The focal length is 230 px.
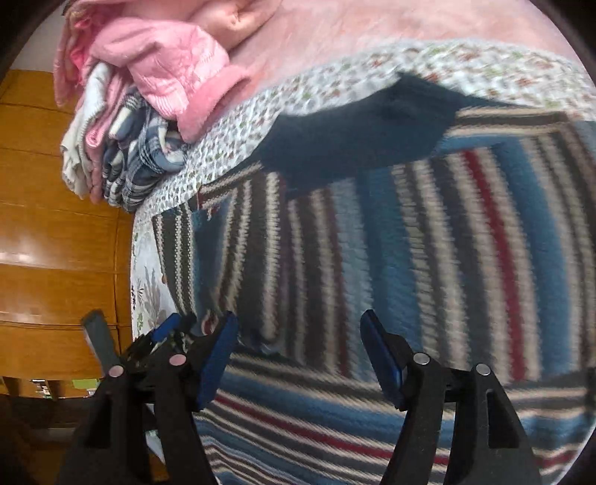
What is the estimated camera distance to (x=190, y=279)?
0.28m

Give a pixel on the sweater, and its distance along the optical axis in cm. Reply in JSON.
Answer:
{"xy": [409, 243], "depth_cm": 13.2}

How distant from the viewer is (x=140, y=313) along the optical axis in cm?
47.4

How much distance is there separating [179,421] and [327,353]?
0.13m

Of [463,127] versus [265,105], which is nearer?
[463,127]

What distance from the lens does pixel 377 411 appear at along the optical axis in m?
0.13

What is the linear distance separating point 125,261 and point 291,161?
1.61 m

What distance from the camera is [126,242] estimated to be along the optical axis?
4.209 ft

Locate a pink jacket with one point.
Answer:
(167, 63)

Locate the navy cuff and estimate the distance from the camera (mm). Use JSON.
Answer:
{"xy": [365, 137], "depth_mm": 156}

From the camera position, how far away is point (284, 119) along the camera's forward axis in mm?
204

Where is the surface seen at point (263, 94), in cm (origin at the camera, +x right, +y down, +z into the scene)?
(-4.7, -21.5, 25.3)

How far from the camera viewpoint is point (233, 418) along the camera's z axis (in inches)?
8.56

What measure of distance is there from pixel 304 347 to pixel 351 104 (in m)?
0.21

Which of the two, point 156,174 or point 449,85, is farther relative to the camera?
point 156,174

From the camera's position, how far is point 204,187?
0.906 ft

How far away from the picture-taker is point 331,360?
0.521 feet

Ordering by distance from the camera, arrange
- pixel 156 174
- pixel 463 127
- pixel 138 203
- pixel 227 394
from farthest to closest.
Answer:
pixel 138 203
pixel 156 174
pixel 227 394
pixel 463 127

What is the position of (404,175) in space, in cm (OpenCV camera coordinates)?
(7.3, -5.3, 13.7)

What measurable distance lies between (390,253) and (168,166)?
0.38 metres
